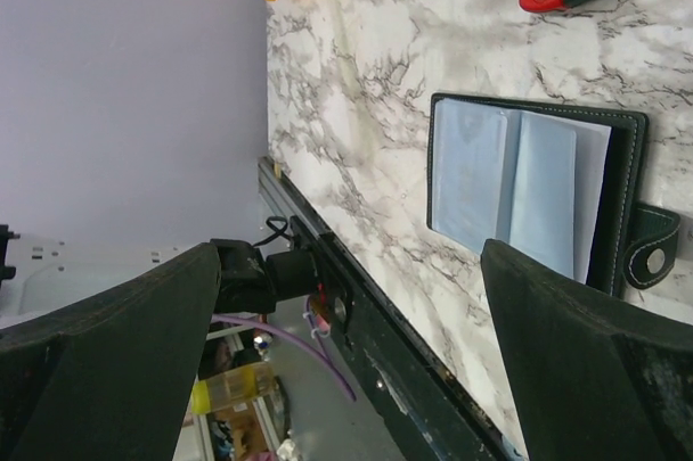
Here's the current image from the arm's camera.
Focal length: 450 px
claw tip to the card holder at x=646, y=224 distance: 14.1 cm.
